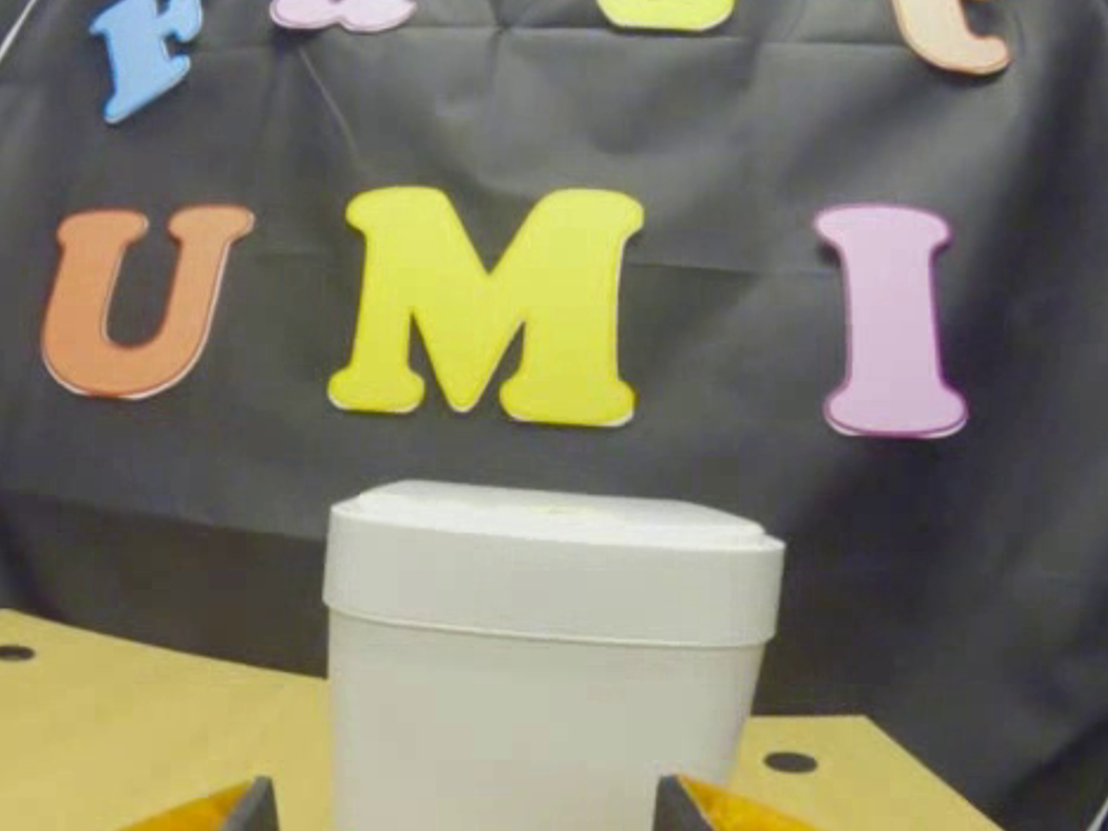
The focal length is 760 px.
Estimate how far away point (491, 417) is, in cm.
84.2
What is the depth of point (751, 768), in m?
0.64
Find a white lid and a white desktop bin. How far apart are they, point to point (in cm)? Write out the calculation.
White lid: pixel (479, 559), depth ≈ 28.8 cm
White desktop bin: pixel (552, 619), depth ≈ 28.6 cm
Offset in the image plane ≈ 3.9 cm
Depth offset = 28.8 - 28.6 = 0.2 cm
Total distance = √(offset in the image plane² + depth offset²) = √(3.9² + 0.2²) = 3.9 cm
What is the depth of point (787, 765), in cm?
63.9
